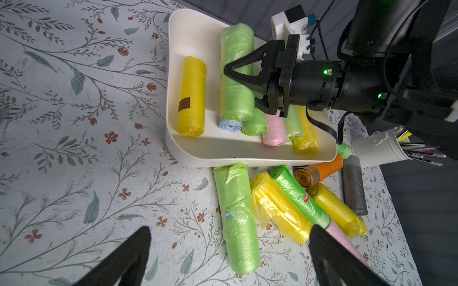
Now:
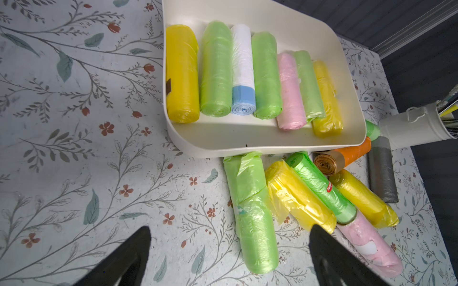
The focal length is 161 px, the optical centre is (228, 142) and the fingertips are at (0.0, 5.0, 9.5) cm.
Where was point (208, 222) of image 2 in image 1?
[198, 226]
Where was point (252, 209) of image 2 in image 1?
[238, 213]
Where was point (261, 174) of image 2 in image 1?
[246, 183]
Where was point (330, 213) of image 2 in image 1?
[306, 221]
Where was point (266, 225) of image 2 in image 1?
[249, 228]
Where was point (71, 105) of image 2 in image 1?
[81, 115]
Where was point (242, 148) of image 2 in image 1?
[230, 158]
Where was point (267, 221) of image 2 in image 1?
[250, 225]
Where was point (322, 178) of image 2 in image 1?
[300, 189]
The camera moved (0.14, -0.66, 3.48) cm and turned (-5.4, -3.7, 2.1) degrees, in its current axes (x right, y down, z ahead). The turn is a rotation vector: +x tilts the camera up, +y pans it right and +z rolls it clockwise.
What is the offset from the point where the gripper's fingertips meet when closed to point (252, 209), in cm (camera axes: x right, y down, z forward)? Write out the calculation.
Match in image 1: (238, 213)
Lens distortion: small
With the camera's turn undone = (238, 213) rotated by (5.4, 3.7, -2.1) degrees = (250, 195)
Parallax in y = 195 - 209 = -14 px
Pixels from centre = 195 - 142 = 53 px
Depth = (focal length * move down - pixels from centre * move ahead) / parallax = (161 * (-0.66) - 53 * 3.48) / (-14) = (-106.26 - 184.44) / (-14) = -290.7 / (-14) = 20.8 cm
Right of the camera: about 3.1 cm
Down from the camera: about 8.0 cm
From the fingertips = (right, down, depth) - fingertips = (3.1, 8.0, 20.8) - (0.0, 5.0, 9.5) = (3.1, 3.0, 11.3) cm
Between the fingers? no
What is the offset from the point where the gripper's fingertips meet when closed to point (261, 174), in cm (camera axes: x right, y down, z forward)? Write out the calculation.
Match in image 1: (246, 183)
Lens distortion: small
With the camera's turn undone = (246, 183) rotated by (5.4, 3.7, -2.1) degrees = (257, 167)
Parallax in y = 167 - 174 = -7 px, too small to triangulate
Estimated depth: about 23.1 cm
Right of the camera: about 4.7 cm
Down from the camera: about 4.3 cm
From the fingertips = (right, down, depth) - fingertips = (4.7, 4.3, 23.1) - (0.0, 5.0, 9.5) = (4.7, -0.7, 13.6) cm
Between the fingers? no
